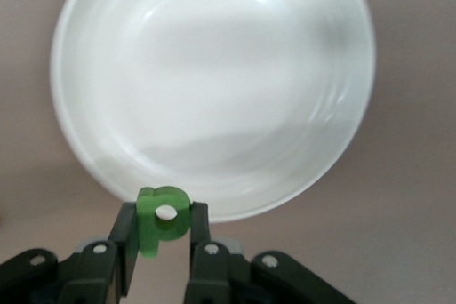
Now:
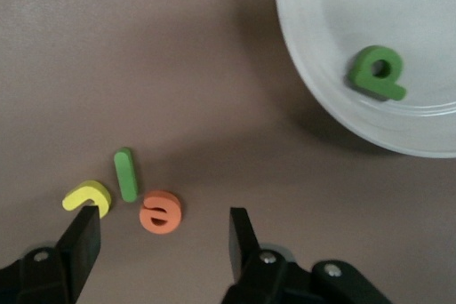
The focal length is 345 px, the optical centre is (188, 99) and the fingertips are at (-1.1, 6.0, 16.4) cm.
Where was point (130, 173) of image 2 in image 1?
out of view
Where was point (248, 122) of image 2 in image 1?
[53, 163]
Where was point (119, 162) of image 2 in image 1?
out of view
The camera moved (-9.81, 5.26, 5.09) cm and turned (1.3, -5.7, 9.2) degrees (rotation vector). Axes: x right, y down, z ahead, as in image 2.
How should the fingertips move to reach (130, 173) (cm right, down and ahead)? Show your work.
Match in image 1: out of view, so can't triangulate
Estimated depth ≈ 20.0 cm
Right of the camera = (x − centre x) × depth / focal length = (130 − 188) × 20.0 / 345 = -3.4 cm
Down from the camera = (y − centre y) × depth / focal length = (173 − 99) × 20.0 / 345 = 4.3 cm
From the fingertips = (right, down, depth) − fingertips = (-3.4, 4.3, 20.0) − (-1.1, 6.0, 16.4) = (-2.3, -1.7, 3.6) cm
Between the fingers? no
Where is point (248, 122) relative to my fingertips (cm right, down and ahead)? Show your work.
Match in image 1: (53, 163)
Lens distortion: small
Corrected for the turn = (53, 163) rotated by (-1.3, 5.7, -9.2) degrees = (103, 187)
Shift in x = 103 − 248 = -145 px
Pixels from centre = 103 − 188 = -85 px
Depth = (focal length × move right − pixels from centre × move ahead) / shift = (345 × (-9.81) − (-85) × 5.09) / (-145) = (-3384.45 − (-432.65)) / (-145) = -2951.8 / (-145) = 20.4 cm
Right of the camera = (x − centre x) × depth / focal length = (248 − 188) × 20.4 / 345 = 3.5 cm
Down from the camera = (y − centre y) × depth / focal length = (122 − 99) × 20.4 / 345 = 1.4 cm
From the fingertips = (right, down, depth) − fingertips = (3.5, 1.4, 20.4) − (-1.1, 6.0, 16.4) = (4.6, -4.6, 4.0) cm
Between the fingers? no
